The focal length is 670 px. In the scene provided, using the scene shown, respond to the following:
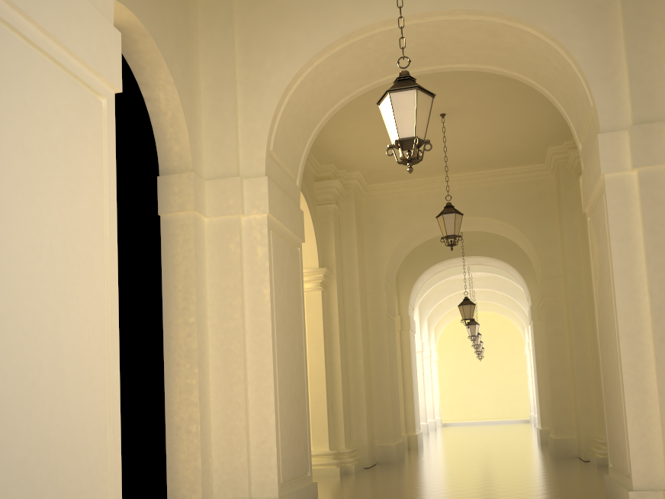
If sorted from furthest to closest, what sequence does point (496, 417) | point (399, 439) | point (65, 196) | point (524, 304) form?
point (496, 417)
point (524, 304)
point (399, 439)
point (65, 196)

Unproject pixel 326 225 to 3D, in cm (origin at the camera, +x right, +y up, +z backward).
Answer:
(-14, 50, -1464)

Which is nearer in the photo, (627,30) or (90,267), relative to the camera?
(90,267)

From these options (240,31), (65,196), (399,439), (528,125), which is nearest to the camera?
(65,196)

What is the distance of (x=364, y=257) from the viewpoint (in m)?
16.1

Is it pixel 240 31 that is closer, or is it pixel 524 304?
pixel 240 31

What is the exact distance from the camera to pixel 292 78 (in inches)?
313

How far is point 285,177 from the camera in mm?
8521

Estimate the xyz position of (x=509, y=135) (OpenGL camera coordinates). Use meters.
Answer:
(3.54, 2.26, -13.74)

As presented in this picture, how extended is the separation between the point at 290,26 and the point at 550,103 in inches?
242

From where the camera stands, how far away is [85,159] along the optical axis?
425cm

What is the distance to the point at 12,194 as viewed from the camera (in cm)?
355

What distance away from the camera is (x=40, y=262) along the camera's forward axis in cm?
369

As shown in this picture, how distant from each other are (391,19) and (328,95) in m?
1.35

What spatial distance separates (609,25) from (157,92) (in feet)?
15.7

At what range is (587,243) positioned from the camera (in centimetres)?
1337

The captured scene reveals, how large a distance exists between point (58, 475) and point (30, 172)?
5.42 feet

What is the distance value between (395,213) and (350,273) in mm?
2082

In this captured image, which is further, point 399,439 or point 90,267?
point 399,439

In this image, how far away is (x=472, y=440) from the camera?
21664 millimetres

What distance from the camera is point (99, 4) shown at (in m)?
4.68

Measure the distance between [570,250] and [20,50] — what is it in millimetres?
12281

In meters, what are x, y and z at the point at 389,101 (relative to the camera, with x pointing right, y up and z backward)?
(0.47, 1.21, -5.75)
